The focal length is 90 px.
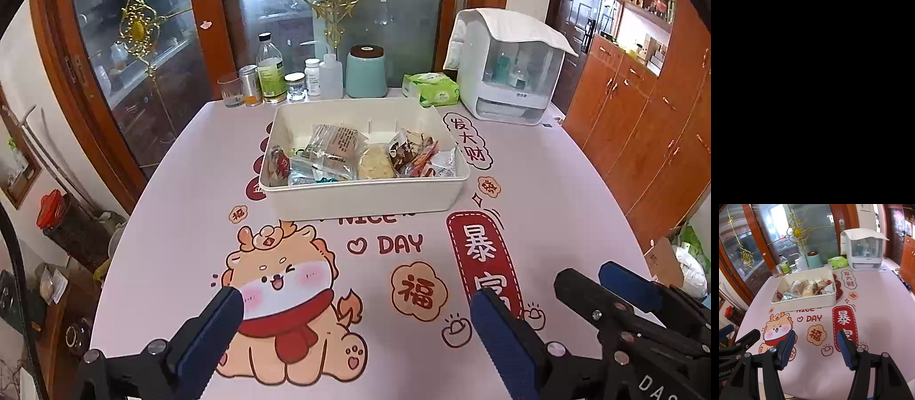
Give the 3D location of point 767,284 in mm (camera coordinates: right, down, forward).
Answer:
(-463, -169, 758)

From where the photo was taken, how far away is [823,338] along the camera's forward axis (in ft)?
1.095

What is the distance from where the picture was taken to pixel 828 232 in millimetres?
573

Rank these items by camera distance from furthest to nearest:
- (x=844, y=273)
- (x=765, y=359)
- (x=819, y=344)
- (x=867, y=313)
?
(x=844, y=273) → (x=867, y=313) → (x=819, y=344) → (x=765, y=359)

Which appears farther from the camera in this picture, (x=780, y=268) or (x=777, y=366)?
(x=780, y=268)

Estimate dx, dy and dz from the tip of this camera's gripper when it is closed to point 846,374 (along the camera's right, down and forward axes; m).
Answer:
(0.100, 0.192, 0.095)

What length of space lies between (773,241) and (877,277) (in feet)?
2.845

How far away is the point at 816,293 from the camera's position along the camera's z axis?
40.8cm

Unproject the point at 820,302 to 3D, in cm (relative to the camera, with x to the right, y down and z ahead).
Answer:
(1.7, 0.2, 40.3)

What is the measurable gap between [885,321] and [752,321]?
732 millimetres

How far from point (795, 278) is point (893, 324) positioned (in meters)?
0.610

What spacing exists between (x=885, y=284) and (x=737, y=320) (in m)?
1.906

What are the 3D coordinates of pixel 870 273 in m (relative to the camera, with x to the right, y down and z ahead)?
(0.369, -0.204, 0.547)

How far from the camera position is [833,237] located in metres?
0.602

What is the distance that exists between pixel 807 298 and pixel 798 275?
0.835 feet

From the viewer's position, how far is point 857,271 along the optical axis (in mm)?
583

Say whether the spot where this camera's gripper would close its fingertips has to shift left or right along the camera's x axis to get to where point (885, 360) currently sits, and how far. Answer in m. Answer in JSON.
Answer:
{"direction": "right", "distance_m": 0.062}

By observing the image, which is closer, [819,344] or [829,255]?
[819,344]

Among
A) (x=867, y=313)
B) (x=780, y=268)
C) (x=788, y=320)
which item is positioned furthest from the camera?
(x=780, y=268)

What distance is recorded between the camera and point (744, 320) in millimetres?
508

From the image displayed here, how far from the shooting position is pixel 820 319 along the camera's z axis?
1.294 feet

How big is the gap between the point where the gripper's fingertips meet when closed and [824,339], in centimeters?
22.6

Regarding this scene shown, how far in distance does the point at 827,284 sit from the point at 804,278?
201 mm

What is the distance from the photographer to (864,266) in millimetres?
552

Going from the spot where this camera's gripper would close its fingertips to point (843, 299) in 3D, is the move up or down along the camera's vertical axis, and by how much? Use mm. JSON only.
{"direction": "up", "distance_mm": 57}

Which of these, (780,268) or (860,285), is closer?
(860,285)

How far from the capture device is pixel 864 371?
1.91 inches
